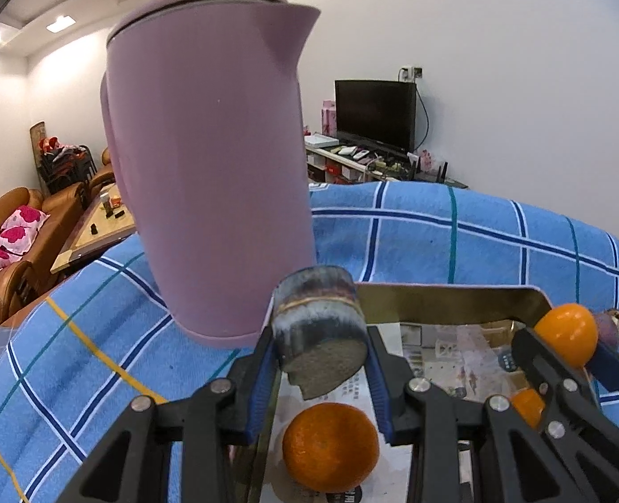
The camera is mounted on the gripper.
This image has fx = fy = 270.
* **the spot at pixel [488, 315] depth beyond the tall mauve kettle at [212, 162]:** 5cm
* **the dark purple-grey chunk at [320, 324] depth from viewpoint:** 9cm
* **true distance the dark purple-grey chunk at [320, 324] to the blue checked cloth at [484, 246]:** 21cm
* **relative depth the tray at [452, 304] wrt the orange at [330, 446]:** 8cm
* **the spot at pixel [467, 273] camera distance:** 22cm
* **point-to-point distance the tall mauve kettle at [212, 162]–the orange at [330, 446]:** 15cm
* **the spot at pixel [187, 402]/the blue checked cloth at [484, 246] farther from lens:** the blue checked cloth at [484, 246]
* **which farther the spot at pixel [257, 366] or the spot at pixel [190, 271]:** the spot at pixel [190, 271]
